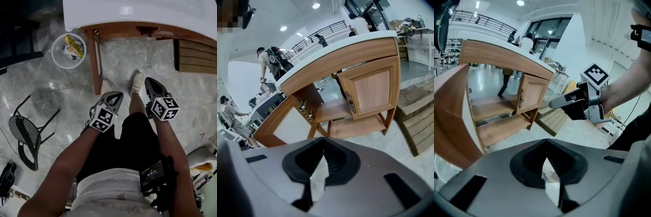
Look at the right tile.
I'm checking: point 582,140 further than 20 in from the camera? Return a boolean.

true

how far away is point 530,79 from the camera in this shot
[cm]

36.4 cm

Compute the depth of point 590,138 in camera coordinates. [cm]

117.7 cm

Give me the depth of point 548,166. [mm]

527 mm

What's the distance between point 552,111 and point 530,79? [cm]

100.6 cm

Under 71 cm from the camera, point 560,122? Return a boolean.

false

